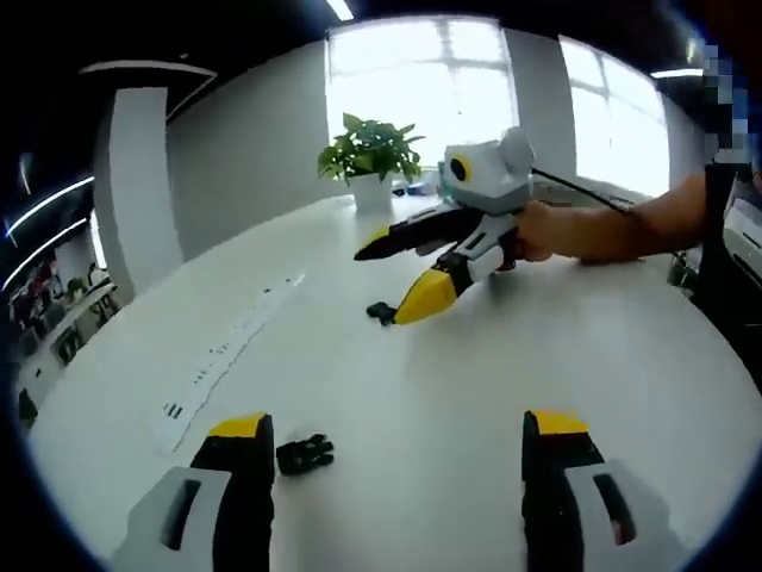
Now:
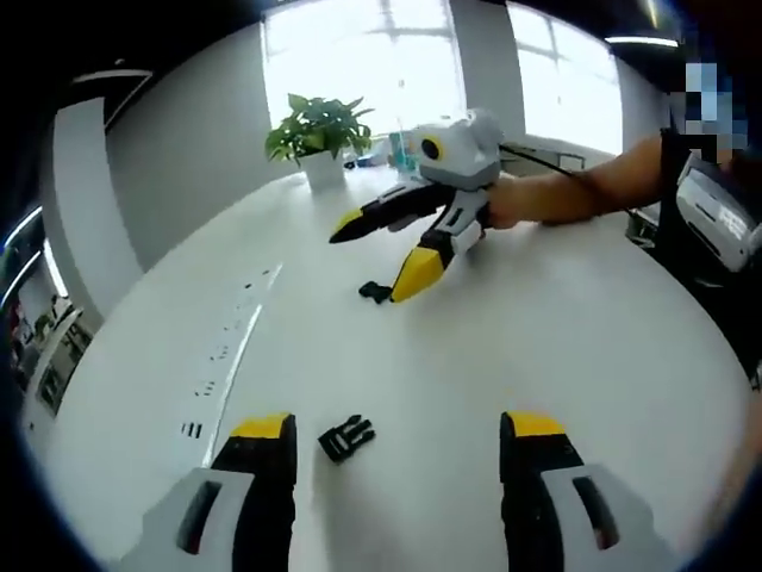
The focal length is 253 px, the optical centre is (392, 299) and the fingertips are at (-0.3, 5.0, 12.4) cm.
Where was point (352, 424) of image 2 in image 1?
[313, 443]
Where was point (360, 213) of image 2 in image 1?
[387, 233]
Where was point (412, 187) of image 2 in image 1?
[442, 210]
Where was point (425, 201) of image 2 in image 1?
[454, 226]
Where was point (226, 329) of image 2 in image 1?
[235, 327]
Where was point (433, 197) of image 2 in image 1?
[463, 222]
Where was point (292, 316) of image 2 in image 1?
[298, 324]
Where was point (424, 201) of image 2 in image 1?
[453, 226]
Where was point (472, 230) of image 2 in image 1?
[492, 256]
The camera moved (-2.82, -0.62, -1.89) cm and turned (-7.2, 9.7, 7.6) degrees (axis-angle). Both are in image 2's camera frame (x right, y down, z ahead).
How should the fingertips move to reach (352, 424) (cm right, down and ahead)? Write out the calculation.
Match in image 1: (313, 443)
Lens distortion: significant, but it mostly cancels in the depth
Corrected for the turn = (313, 443) rotated by (7.2, -9.7, -7.6) degrees = (288, 423)
Shift in x = 288 - 352 = -64 px
Pixels from centre = 288 - 392 = -104 px
Depth = (focal length * move right - pixels from centre * move ahead) / shift = (253 * (-2.82) - (-104) * (-1.89)) / (-64) = (-713.46 - 196.56) / (-64) = -910.02 / (-64) = 14.2 cm
Right of the camera: about -2.5 cm
Down from the camera: about 7.7 cm
From the fingertips = (right, down, depth) - fingertips = (-2.5, 7.7, 14.2) - (-0.3, 5.0, 12.4) = (-2.2, 2.7, 1.8) cm
Between the fingers? no
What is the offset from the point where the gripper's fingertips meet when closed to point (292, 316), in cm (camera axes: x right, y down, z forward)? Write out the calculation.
Match in image 1: (298, 324)
Lens distortion: small
Corrected for the turn = (298, 324) rotated by (7.2, -9.7, -7.6) degrees = (249, 309)
Shift in x = 249 - 292 = -43 px
Pixels from centre = 249 - 392 = -143 px
Depth = (focal length * move right - pixels from centre * move ahead) / shift = (253 * (-2.82) - (-143) * (-1.89)) / (-43) = (-713.46 - 270.27) / (-43) = -983.73 / (-43) = 22.9 cm
Right of the camera: about -9.6 cm
Down from the camera: about 1.6 cm
From the fingertips = (right, down, depth) - fingertips = (-9.6, 1.6, 22.9) - (-0.3, 5.0, 12.4) = (-9.3, -3.4, 10.5) cm
Between the fingers? no
